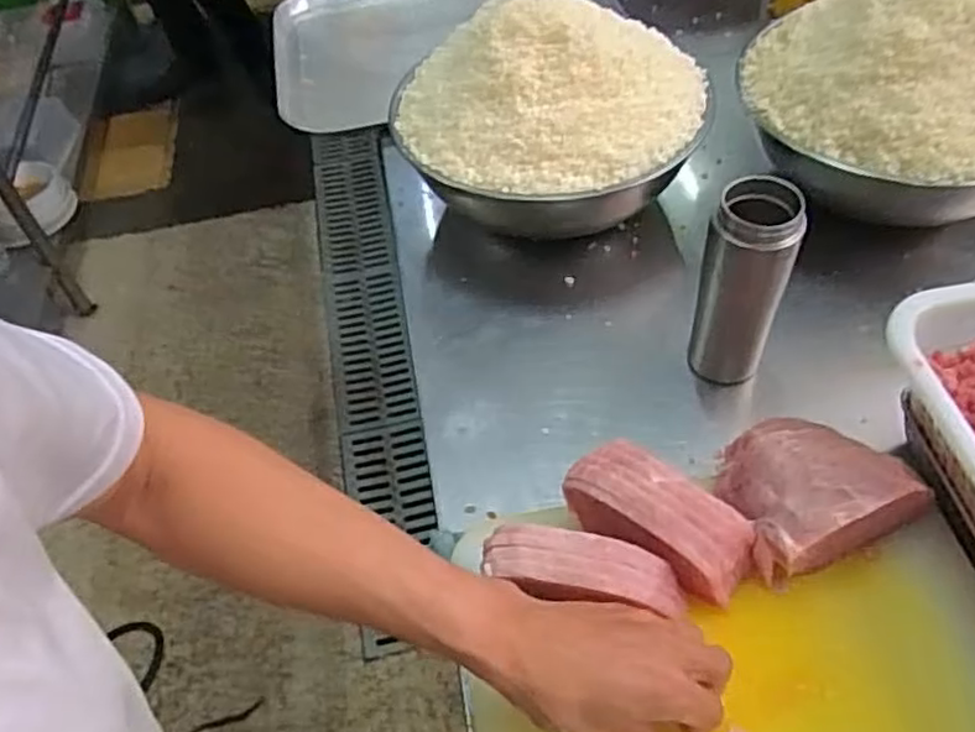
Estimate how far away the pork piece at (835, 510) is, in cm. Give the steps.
Edges: (760, 576), (926, 485)
Physical size ≈ 13.1 cm
Apparent size = √((926 − 760)² + (576 − 485)²) = 189 px
Focal length ≈ 800 px
Distance from the camera = focal length × physical size / apparent size = 800 × 13.1 / 189 = 55.4 cm
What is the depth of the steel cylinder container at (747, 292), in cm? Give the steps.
Edges: (775, 175), (706, 382)
Physical size ≈ 17.5 cm
Apparent size = √((775 − 706)² + (382 − 175)²) = 218 px
Distance from the camera = focal length × physical size / apparent size = 800 × 17.5 / 218 = 64.2 cm
